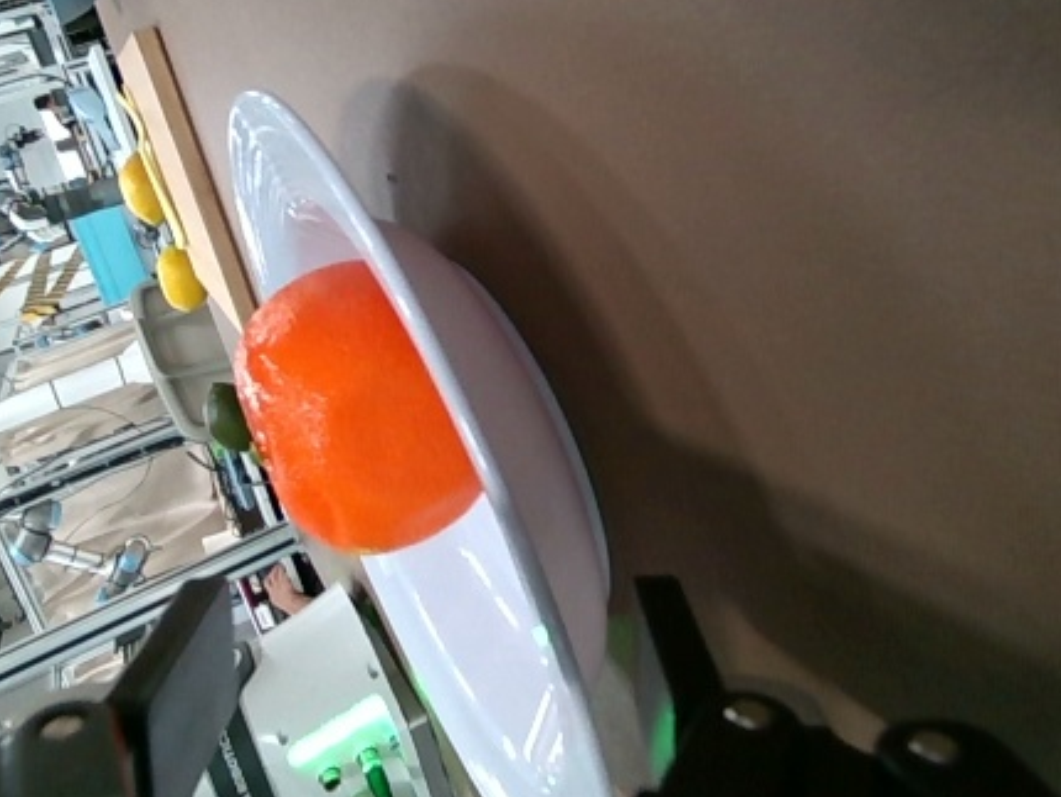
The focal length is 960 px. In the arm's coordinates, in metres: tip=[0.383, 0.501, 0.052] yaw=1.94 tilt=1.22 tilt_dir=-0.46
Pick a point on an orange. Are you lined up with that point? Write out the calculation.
Orange: pixel (346, 408)
Going straight down, the gripper lands at: (550, 552)
Gap right in the image ~ -0.055 m
Gap up in the image ~ -0.011 m, after correcting for the viewing angle (in raw pixels, the point is above the landing spot)
Image right, in the arm's axes = (cos(yaw), sin(yaw)) = (cos(1.94), sin(1.94)) = (-0.361, 0.933)
Image up, in the arm's axes = (-sin(yaw), cos(yaw)) = (-0.933, -0.361)
Move = gap right * image right + gap up * image up = -0.055 * (-0.361, 0.933) + (-0.011) * (-0.933, -0.361) = (0.030, -0.047) m
New position = tip + move = (0.383, 0.501) + (0.030, -0.047) = (0.413, 0.454) m
Distance to move = sqrt(0.030**2 + (-0.047)**2) = 0.056 m
Lined up (within 0.02 m)? 0.056 >= 0.02, so no
